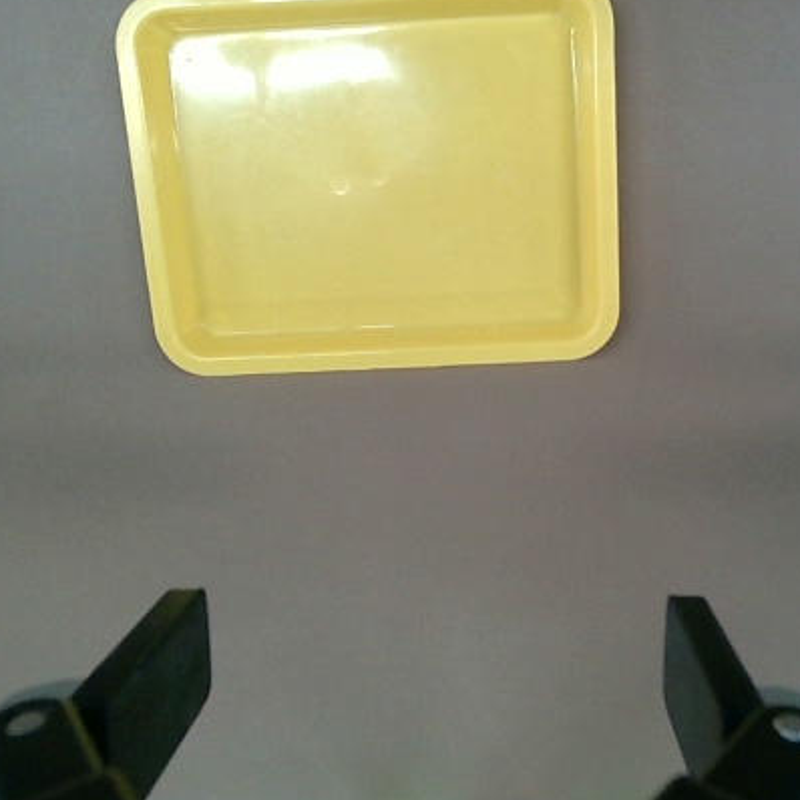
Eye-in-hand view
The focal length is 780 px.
jaw alignment to the yellow tray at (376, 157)	Left 7.0 cm, up 13.4 cm
